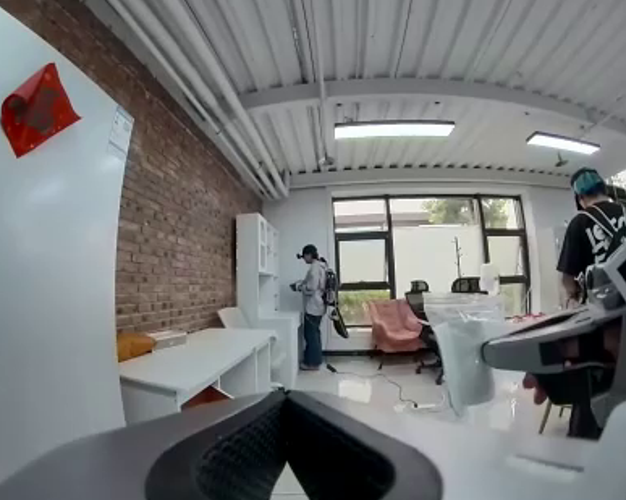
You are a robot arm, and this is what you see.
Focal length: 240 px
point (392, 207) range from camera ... 4.31m
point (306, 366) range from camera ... 2.99m
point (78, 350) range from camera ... 0.32m
